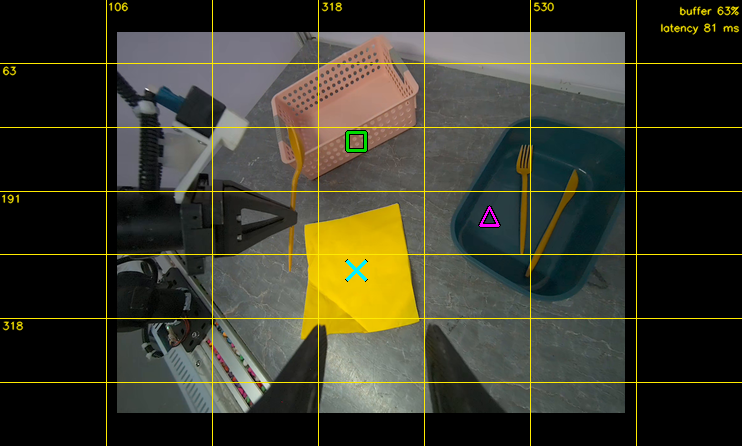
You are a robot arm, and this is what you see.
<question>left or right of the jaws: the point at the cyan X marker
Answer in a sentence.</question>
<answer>The point at the cyan X marker is positioned to the gripper's left.</answer>
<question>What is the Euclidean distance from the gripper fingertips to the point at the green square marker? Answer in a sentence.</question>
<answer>The point at the green square marker sits 39.8cm from the gripper's fingertips.</answer>
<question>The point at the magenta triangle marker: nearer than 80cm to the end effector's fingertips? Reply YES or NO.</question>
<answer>YES.</answer>
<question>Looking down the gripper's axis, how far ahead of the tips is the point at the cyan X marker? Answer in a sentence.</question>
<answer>The axial distance from the jaws to the point at the cyan X marker is 24.6cm.</answer>
